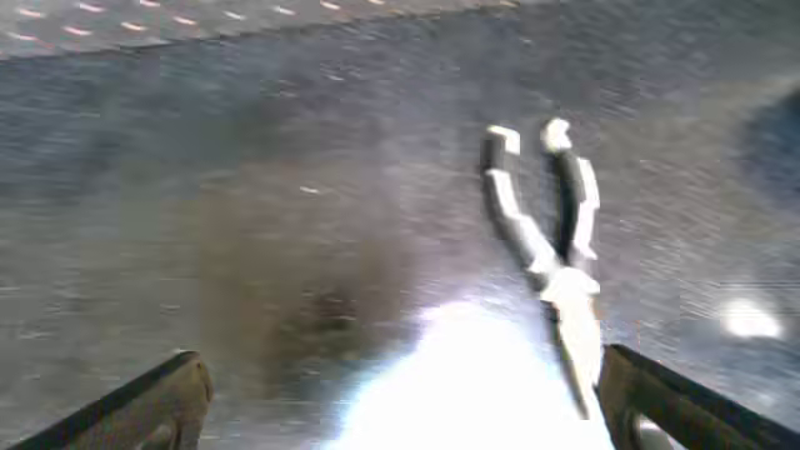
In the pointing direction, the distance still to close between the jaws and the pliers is 12.3 cm.
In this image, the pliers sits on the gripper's right.
